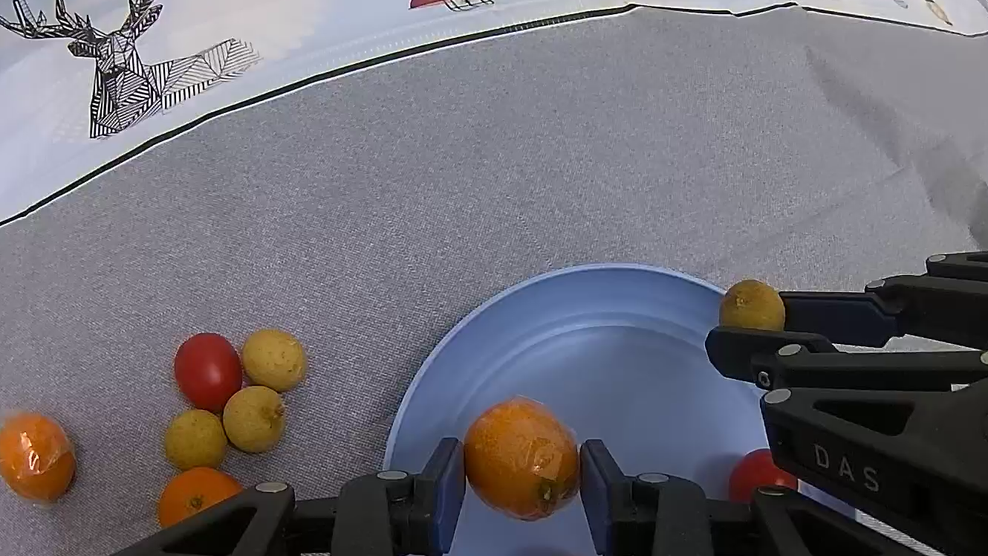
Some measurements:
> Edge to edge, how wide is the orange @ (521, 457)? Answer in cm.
3.3
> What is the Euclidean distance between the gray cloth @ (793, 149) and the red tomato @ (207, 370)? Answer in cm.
36.4
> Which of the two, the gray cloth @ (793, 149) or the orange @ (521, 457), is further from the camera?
gray cloth
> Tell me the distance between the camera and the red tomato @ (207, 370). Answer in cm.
19.7
